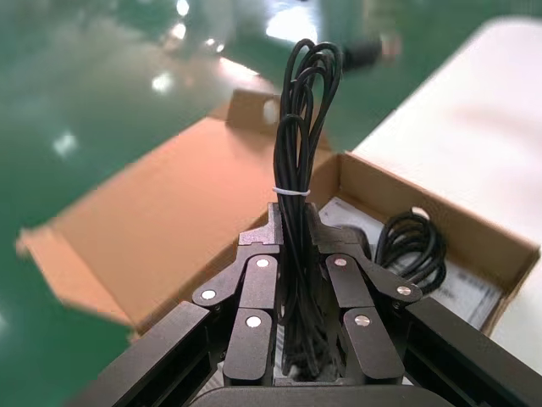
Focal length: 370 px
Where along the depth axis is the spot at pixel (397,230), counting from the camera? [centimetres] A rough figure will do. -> 33 centimeters
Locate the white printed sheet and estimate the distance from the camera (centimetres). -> (470,292), 30 centimeters
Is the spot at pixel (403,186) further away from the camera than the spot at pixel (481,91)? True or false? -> False
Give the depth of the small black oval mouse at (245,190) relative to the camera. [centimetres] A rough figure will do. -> Not found
